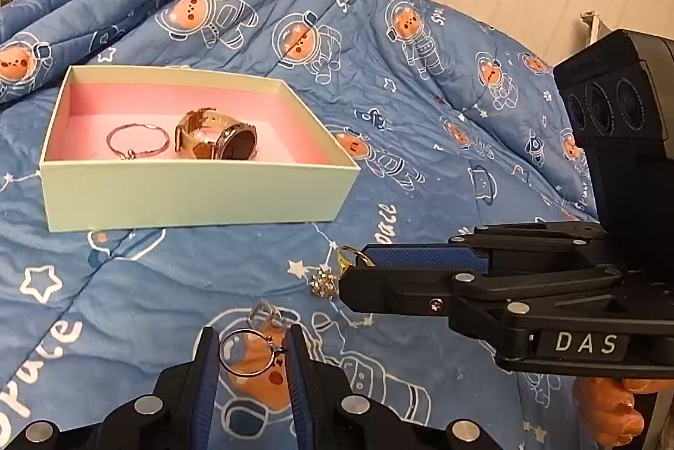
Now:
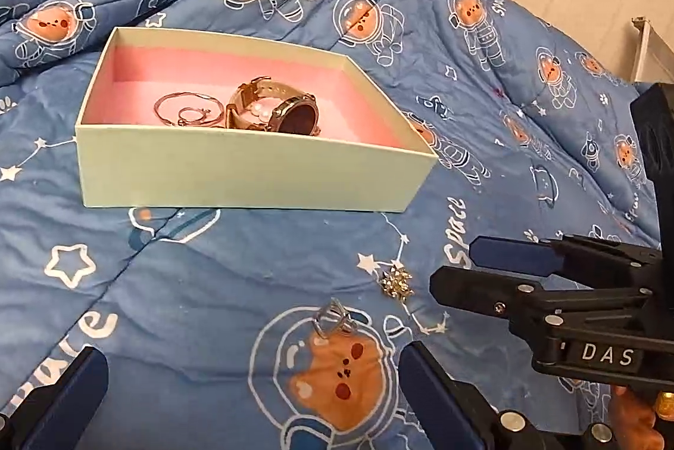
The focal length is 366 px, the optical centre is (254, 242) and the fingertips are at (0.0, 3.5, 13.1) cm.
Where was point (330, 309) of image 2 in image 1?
[262, 309]
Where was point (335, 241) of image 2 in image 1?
[267, 251]
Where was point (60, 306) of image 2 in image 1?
[34, 318]
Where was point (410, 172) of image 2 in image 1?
[337, 185]
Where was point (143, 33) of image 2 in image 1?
[95, 71]
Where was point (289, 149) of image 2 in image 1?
[225, 174]
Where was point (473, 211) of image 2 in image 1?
[404, 215]
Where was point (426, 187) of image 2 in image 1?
[356, 197]
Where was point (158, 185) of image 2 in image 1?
[111, 211]
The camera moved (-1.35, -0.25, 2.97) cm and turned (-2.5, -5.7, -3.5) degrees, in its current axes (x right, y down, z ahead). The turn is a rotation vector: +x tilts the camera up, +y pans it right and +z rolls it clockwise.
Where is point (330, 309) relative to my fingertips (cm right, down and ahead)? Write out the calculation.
Same point in image 1: (262, 309)
Lens distortion: too large to triangulate
Depth ≈ 16.5 cm
Right of the camera ≈ 3.6 cm
Down from the camera ≈ 3.1 cm
Offset = (right, down, depth) - fingertips = (3.6, 3.1, 16.5) - (0.0, 3.5, 13.1) = (3.6, -0.4, 3.4) cm
Between the fingers? no
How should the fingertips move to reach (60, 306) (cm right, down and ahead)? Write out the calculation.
Same point in image 1: (34, 318)
Lens distortion: too large to triangulate
Depth ≈ 13.2 cm
Right of the camera ≈ -7.9 cm
Down from the camera ≈ 2.6 cm
Offset = (right, down, depth) - fingertips = (-7.9, 2.6, 13.2) - (0.0, 3.5, 13.1) = (-7.9, -0.9, 0.1) cm
Between the fingers? no
